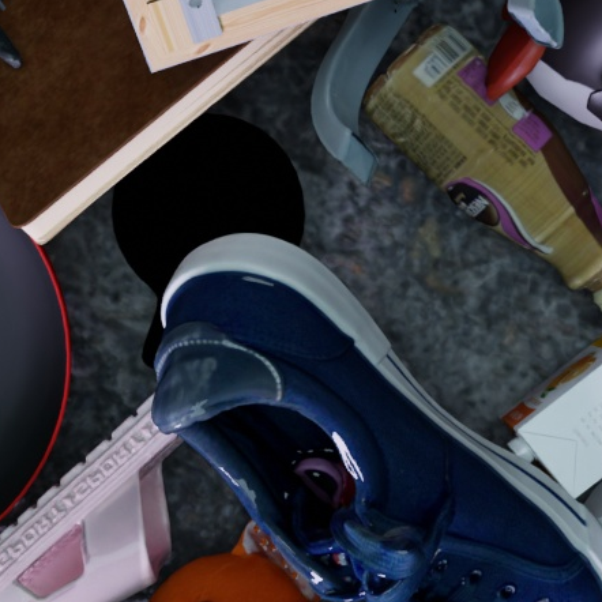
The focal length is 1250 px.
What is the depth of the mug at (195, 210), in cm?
59.3
